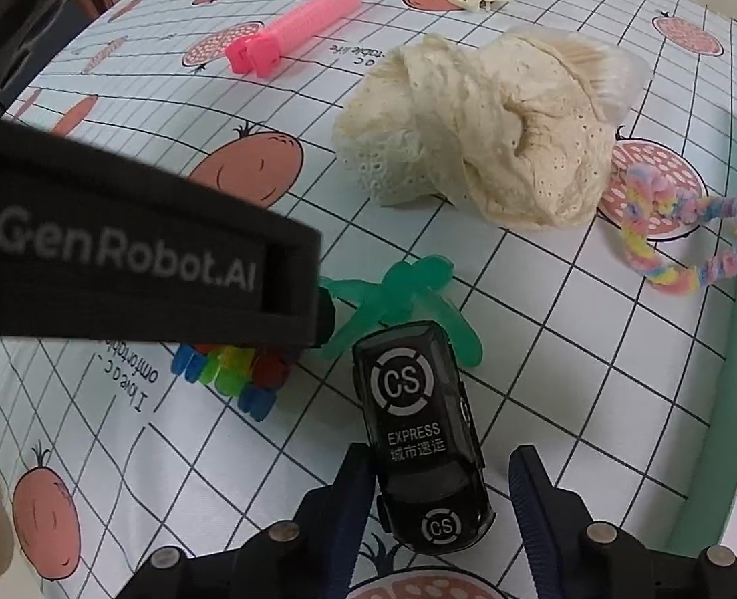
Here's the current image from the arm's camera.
Question: Is the separation between the block toy @ (237,374) and the camera under 2 in?
Answer: no

Question: Is the separation between the pink hair roller @ (297,31) and the camera under 5 in?
Answer: no

Question: Is the separation between the spot at (413,3) and the camera under 4 in?
Answer: no

Question: Is the separation between the spot at (391,252) and the camera under 9 in?
Answer: yes

Question: Is the separation between the spot at (179,528) and the camera under 3 in?
Answer: no

